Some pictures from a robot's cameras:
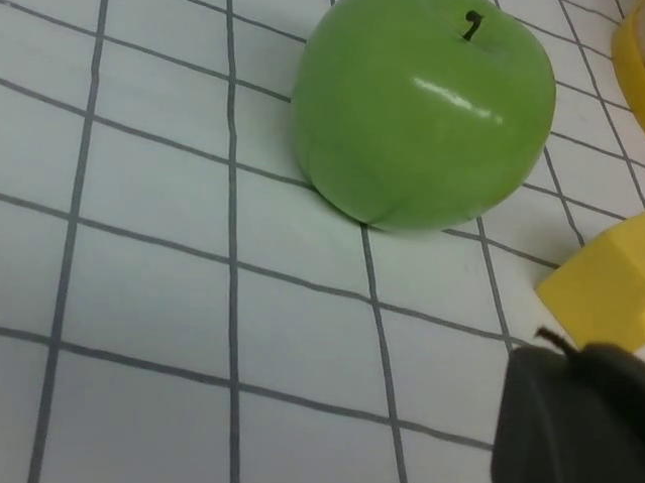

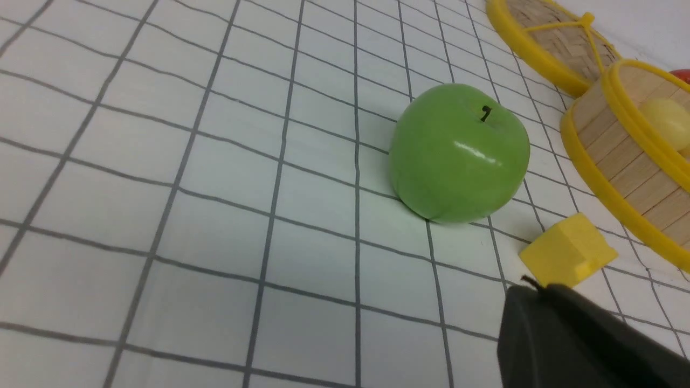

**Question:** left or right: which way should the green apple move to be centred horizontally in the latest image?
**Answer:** Left.

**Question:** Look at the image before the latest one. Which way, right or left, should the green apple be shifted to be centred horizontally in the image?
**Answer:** Left.

